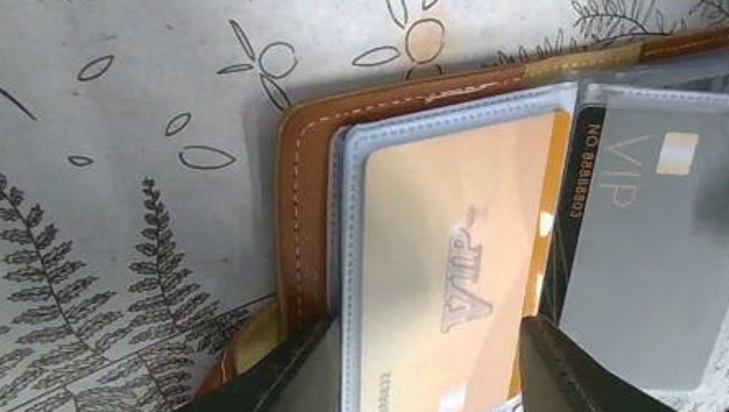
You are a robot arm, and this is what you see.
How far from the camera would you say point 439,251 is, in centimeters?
about 15.2 cm

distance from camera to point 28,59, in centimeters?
about 10.5 cm

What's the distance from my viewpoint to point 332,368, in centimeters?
about 13.4 cm

